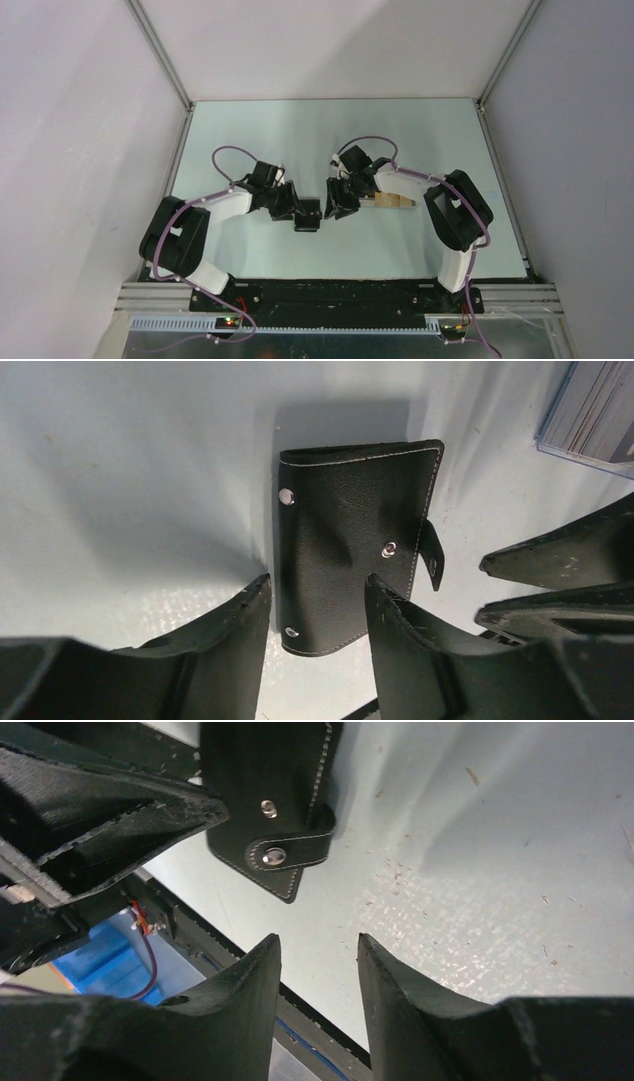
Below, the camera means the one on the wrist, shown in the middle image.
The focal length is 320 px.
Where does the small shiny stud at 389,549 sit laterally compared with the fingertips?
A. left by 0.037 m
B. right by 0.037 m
B
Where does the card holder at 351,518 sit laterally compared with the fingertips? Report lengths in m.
Right by 0.016 m
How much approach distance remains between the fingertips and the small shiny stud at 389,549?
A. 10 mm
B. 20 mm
B
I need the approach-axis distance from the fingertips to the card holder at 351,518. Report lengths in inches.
0.6 in
